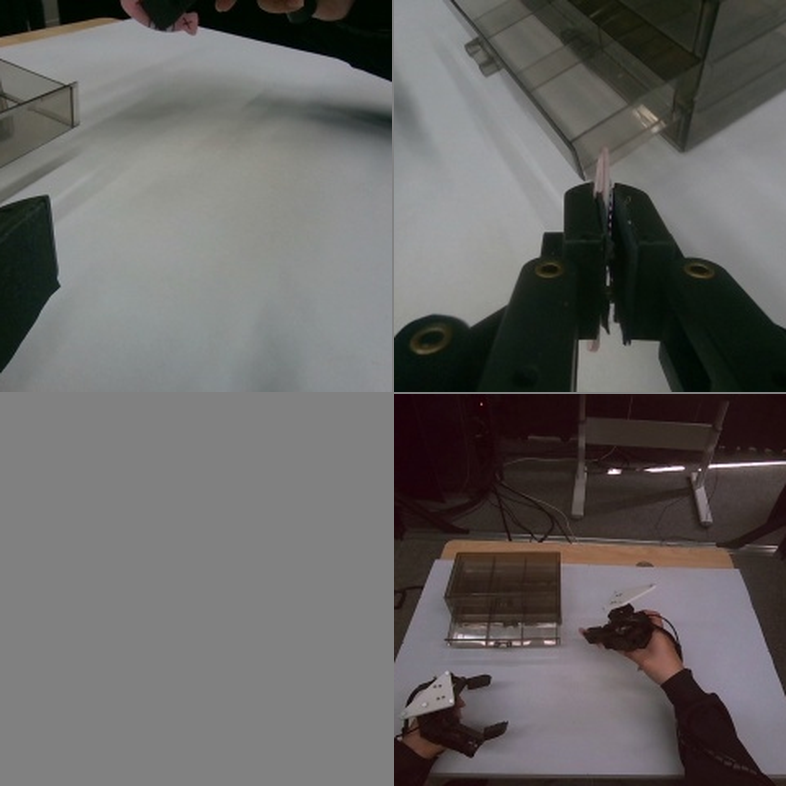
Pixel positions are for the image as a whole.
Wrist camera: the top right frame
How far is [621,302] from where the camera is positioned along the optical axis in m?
0.081

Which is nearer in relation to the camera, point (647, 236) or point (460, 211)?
point (647, 236)

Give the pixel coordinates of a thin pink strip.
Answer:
(602, 170)

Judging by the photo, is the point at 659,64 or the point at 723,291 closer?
the point at 723,291

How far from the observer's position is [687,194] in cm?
21.8

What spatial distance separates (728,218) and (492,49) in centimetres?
17.2

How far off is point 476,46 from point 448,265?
0.476ft

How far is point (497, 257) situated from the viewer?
8.18 inches

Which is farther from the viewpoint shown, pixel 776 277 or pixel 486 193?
pixel 486 193

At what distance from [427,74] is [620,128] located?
0.677ft

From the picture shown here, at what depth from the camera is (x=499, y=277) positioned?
0.202 metres

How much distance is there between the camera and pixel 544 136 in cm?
25.1

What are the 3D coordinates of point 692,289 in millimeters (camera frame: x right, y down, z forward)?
(19, 17, 66)

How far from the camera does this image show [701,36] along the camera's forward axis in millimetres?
164

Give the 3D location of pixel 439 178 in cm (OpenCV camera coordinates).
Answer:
(-10.5, -1.2, 24.0)

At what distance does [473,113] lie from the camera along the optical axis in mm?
269

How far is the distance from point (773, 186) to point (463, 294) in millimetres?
191

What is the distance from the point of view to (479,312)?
0.192 m
